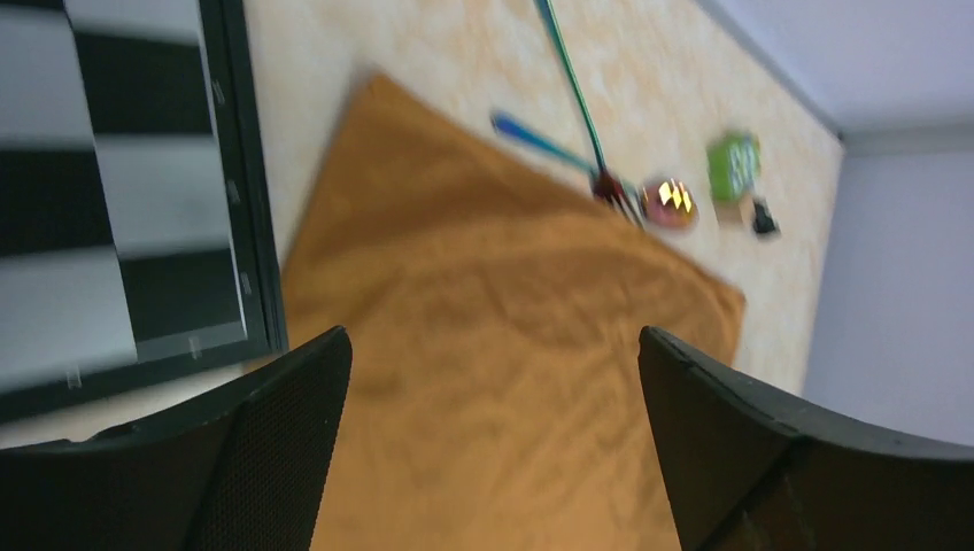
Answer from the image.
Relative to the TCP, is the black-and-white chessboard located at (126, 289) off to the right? Nope
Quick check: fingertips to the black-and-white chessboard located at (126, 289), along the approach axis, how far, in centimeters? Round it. 2
